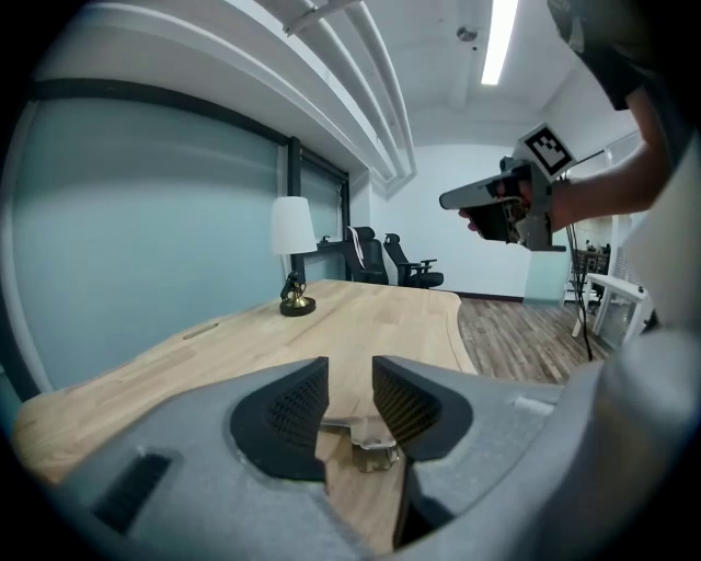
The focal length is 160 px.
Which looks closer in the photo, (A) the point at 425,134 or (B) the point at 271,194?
(B) the point at 271,194

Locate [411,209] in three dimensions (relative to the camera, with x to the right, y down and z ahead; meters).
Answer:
(0.986, -1.116, 2.418)

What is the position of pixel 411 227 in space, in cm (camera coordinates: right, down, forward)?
(99.1, -84.1, 247.9)

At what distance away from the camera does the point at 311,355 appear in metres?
0.35

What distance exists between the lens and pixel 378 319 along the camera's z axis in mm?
517

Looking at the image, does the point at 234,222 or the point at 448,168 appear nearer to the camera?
the point at 234,222

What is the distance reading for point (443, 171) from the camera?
2.08 meters

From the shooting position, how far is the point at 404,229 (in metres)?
2.52

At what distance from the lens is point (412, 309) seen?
0.57 metres

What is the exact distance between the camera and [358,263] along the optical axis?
1601mm

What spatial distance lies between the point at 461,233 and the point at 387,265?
126.7 cm

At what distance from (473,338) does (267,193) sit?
7.140ft

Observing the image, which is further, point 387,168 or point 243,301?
point 387,168

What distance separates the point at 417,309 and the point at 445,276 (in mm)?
2252

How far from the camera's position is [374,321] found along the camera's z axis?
50.5 centimetres

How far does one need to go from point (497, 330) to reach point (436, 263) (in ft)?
4.36

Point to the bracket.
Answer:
(370,447)

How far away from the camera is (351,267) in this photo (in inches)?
61.45
